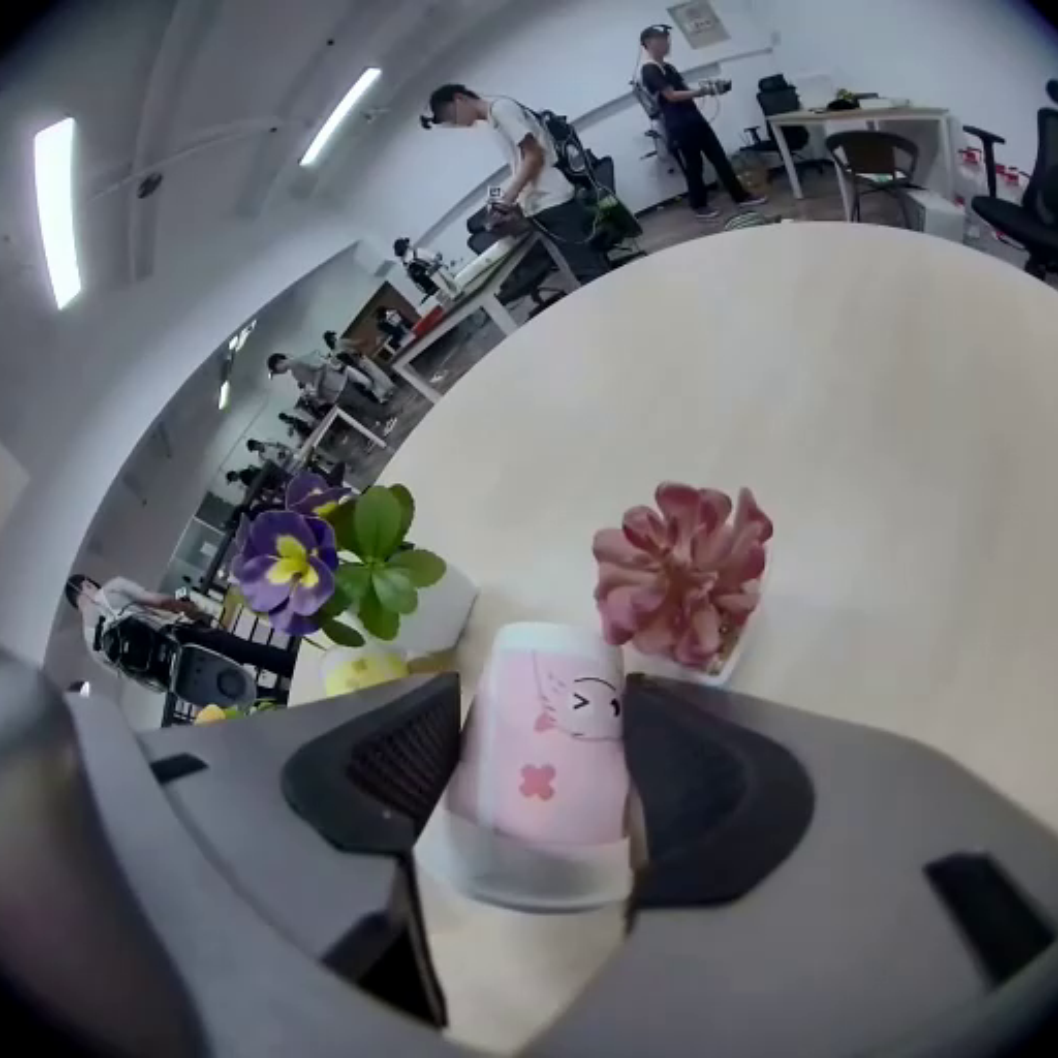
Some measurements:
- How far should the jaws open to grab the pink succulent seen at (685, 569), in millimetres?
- 51 millimetres
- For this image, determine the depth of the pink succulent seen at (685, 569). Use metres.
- 0.080 metres
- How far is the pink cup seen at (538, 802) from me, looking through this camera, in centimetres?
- 6.7 centimetres
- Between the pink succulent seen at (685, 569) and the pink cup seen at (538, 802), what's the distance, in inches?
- 3.0 inches
